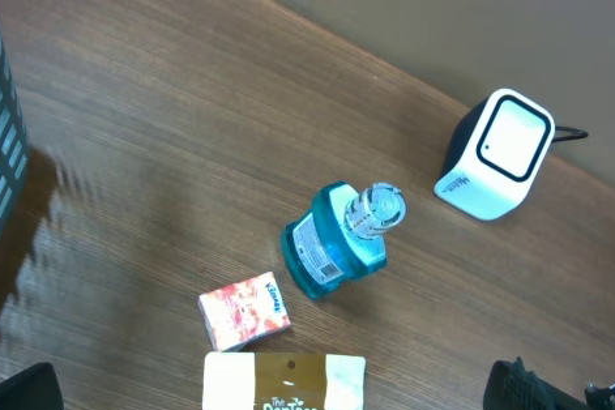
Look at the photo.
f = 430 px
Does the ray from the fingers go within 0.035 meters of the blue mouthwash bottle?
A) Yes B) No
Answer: B
